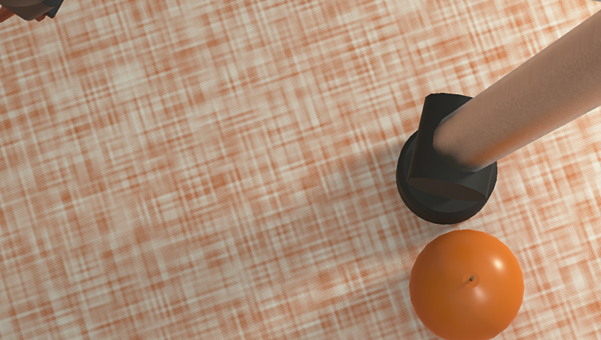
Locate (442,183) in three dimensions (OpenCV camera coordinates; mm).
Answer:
(97, 9, 1110)

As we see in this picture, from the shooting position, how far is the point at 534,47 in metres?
1.259

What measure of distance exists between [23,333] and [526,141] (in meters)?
0.441

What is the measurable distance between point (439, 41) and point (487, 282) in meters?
0.215

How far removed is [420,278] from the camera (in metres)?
1.163

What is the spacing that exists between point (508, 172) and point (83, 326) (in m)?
0.343

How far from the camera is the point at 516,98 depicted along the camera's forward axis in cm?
93.4

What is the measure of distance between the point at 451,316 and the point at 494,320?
0.031 meters

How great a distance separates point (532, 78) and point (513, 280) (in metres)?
0.288

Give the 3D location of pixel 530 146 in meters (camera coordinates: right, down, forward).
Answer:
(0.176, -0.018, 1.243)

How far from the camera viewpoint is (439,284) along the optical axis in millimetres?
1151

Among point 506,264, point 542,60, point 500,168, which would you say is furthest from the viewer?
point 500,168

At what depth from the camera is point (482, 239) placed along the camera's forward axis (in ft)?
3.823

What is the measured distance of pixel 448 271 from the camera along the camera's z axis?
3.772 feet

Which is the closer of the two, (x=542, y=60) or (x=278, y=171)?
(x=542, y=60)

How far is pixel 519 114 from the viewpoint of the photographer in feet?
3.083

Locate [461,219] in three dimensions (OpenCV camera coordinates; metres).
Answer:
(0.121, 0.037, 1.213)

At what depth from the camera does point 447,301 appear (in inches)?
45.21

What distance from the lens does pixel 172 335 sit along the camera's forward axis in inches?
47.96

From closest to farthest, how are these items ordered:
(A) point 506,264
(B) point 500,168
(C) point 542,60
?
(C) point 542,60 < (A) point 506,264 < (B) point 500,168

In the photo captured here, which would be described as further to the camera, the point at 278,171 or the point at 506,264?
the point at 278,171

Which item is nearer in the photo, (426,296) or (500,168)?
(426,296)

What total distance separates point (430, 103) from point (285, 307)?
0.672 feet
